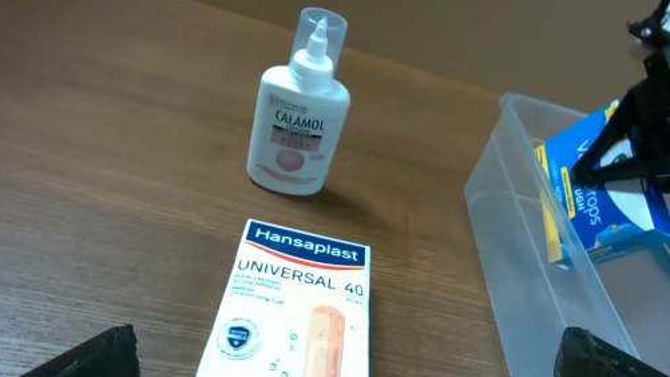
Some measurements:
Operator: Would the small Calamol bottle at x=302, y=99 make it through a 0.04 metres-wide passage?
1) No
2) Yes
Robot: 1
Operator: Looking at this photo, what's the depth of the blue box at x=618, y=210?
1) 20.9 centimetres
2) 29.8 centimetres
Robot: 2
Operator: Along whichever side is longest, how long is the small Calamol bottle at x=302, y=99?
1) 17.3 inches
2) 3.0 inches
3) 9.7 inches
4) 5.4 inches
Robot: 4
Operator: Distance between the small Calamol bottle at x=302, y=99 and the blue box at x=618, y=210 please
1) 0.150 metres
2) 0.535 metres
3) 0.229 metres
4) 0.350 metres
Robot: 3
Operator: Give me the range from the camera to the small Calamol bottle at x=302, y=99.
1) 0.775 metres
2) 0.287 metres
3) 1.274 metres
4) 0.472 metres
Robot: 2
